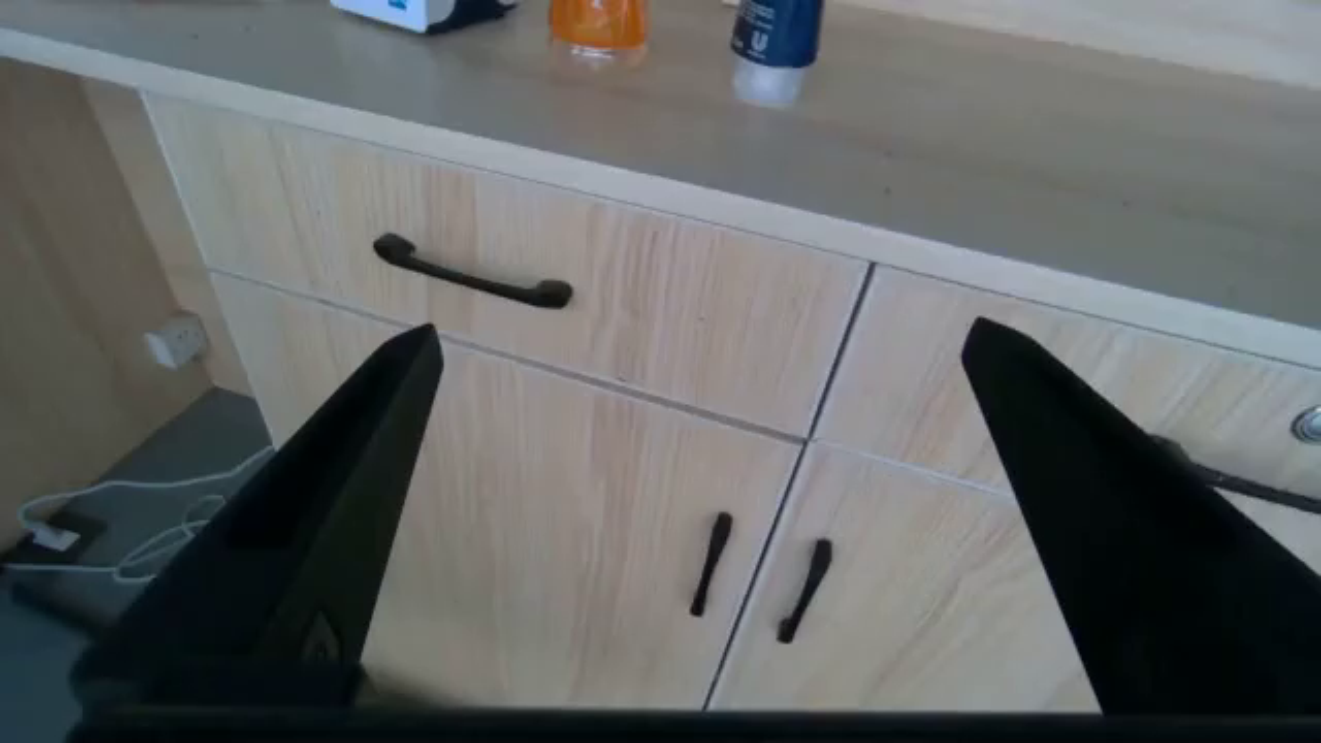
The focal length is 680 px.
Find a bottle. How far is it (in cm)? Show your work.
Location: (791, 38)
Endpoints: (737, 53), (816, 53)
Span in the image = 816 − 737 = 79 px
Real span ≈ 5.0 cm
Distance from the camera = focal length × real span ÷ span in the image = 680 × 5.0 ÷ 79 = 43.0 cm
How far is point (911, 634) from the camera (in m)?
0.529
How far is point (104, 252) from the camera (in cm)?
118.3
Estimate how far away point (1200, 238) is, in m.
0.349
